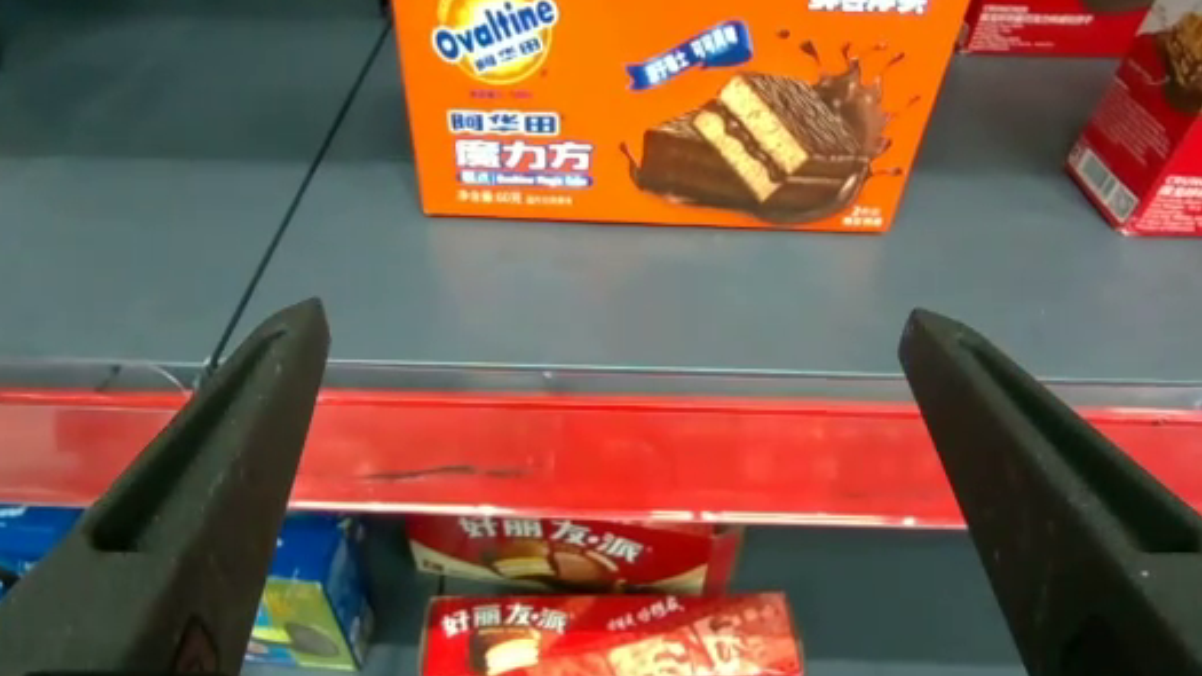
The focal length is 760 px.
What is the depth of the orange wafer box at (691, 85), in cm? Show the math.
Real span ≈ 17.8 cm
Edges: (404, 85), (939, 85)
Span in the image = 939 - 404 = 535 px
Depth = focal length * real span / span in the image = 760 * 17.8 / 535 = 25.3 cm
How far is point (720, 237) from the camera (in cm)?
28.5
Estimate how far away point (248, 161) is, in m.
0.33
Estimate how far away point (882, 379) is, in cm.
22.8
